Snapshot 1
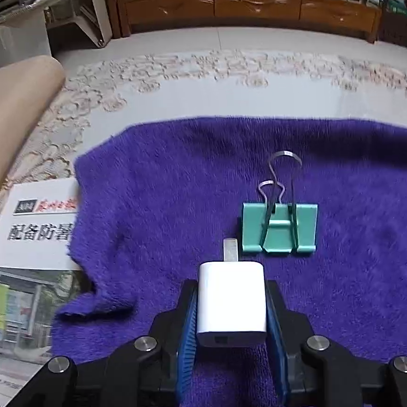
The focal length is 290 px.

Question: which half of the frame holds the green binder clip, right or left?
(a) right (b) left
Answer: a

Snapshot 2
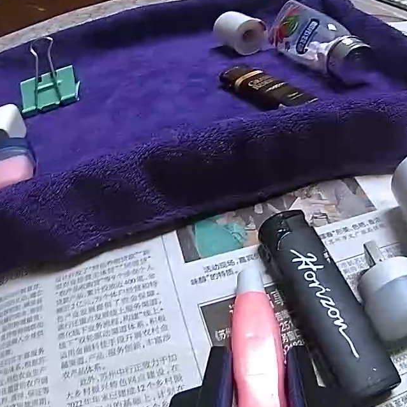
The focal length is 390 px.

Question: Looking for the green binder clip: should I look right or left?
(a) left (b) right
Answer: a

